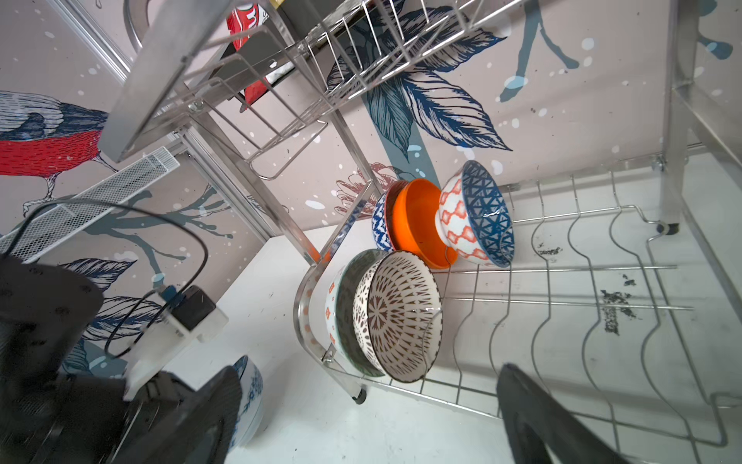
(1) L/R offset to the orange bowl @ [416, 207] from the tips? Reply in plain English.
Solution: Compared with the fingertips, the orange bowl sits off to the side by 0.07m right.
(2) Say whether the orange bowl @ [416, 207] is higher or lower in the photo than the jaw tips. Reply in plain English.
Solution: The orange bowl @ [416, 207] is higher in the photo.
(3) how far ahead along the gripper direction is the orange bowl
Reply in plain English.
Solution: Looking down the gripper's axis, the fingertips are behind the orange bowl by 0.27m.
